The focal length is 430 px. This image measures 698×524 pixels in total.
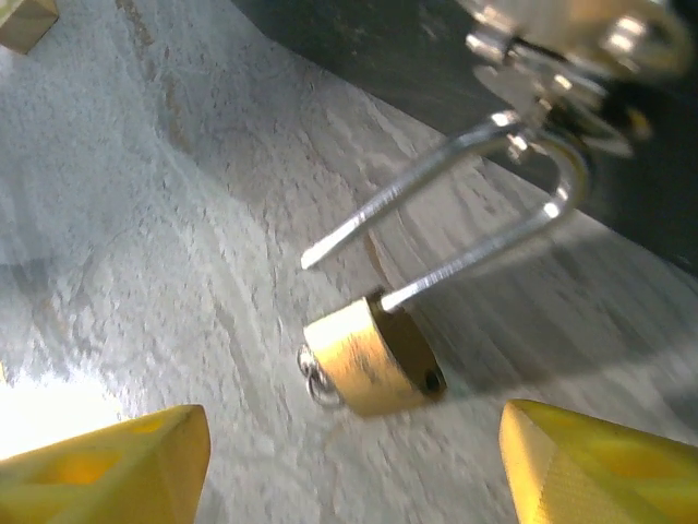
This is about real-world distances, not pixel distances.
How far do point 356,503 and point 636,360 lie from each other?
81 millimetres

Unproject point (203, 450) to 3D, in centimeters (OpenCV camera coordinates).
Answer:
(-3.2, 4.1, 9.2)

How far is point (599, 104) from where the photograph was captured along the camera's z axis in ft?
0.155

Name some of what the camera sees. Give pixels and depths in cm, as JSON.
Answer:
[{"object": "brass padlock", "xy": [372, 357], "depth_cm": 9.8}, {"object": "tan block", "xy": [27, 21], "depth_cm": 19.5}]

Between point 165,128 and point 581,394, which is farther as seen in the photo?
point 165,128

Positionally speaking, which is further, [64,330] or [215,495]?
[64,330]

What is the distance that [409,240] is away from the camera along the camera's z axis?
12.0 centimetres

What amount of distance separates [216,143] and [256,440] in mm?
102

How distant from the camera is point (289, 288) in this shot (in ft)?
0.440

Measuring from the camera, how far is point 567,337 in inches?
4.01

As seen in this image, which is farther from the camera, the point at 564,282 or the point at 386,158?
the point at 386,158

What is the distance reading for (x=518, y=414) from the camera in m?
0.085

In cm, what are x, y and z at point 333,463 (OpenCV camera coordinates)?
(-0.5, 5.8, 12.2)

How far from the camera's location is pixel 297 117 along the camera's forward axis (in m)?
0.140

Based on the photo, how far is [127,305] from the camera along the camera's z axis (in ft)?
0.532

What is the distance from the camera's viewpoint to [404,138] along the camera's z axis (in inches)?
4.88

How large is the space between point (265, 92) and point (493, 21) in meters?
0.116
